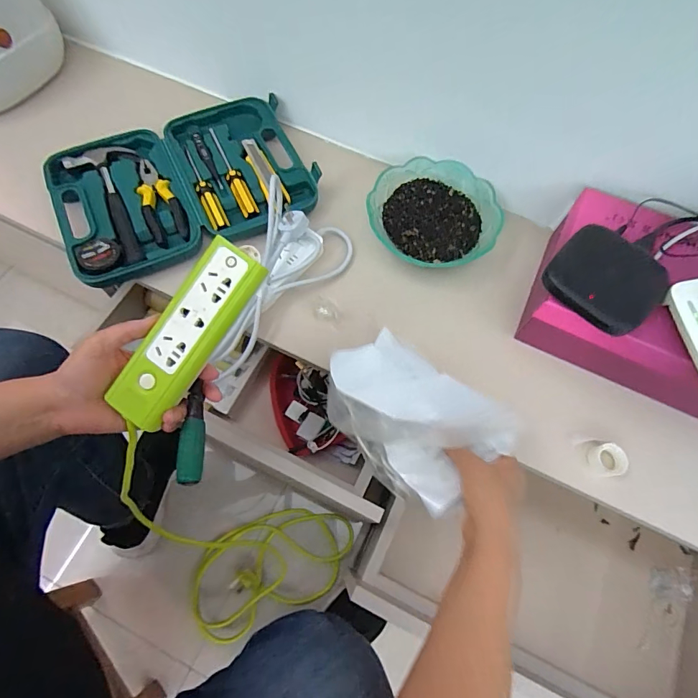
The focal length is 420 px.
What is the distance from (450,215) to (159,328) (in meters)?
0.431

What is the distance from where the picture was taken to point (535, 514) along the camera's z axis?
686 millimetres

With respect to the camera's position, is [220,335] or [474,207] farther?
[474,207]

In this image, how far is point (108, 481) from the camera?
1.806 feet

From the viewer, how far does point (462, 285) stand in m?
0.572

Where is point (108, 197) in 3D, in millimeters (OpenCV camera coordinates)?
(-350, -221, 606)

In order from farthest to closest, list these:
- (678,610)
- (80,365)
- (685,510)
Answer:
(678,610) → (685,510) → (80,365)

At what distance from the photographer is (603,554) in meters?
0.705

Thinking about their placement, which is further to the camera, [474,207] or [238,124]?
[238,124]

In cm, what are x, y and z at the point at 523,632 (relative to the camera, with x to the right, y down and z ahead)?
(25.5, 41.6, 61.1)

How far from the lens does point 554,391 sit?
20.88 inches

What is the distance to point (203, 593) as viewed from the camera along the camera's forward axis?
0.726m

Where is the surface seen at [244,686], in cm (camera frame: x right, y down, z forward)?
(-7.8, 25.3, 31.3)

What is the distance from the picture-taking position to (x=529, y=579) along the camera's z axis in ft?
2.126

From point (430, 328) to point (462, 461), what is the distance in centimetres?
19.7

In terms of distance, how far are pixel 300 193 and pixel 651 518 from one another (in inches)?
24.49

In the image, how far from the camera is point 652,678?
2.053 feet

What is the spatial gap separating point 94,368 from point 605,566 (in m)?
0.812

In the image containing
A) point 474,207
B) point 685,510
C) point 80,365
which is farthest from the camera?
point 474,207

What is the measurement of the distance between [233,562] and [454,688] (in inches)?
22.31

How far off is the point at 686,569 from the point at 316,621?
698 mm

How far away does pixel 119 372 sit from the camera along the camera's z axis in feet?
1.208

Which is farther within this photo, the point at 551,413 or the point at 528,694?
the point at 528,694
